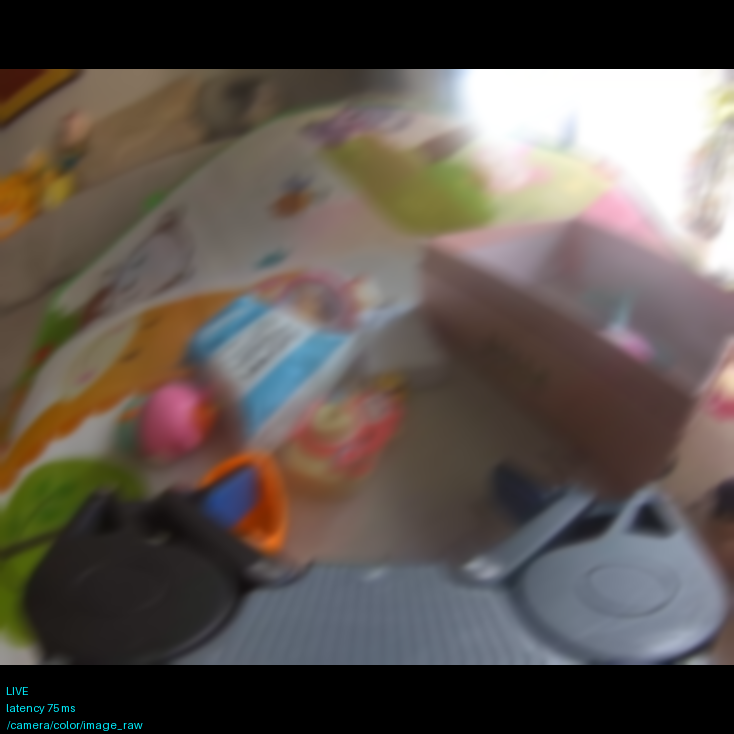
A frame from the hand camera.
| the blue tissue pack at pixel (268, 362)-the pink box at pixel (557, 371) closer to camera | the pink box |
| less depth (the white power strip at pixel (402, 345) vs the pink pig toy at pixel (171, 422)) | the pink pig toy |
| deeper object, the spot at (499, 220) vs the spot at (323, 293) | the spot at (499, 220) |
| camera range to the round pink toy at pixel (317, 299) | 23.7 centimeters |
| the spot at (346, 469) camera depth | 15.3 centimeters |
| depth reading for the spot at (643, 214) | 34.6 centimeters |
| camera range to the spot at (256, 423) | 17.4 centimeters |
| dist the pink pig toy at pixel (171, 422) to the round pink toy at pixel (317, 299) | 12.2 centimeters |
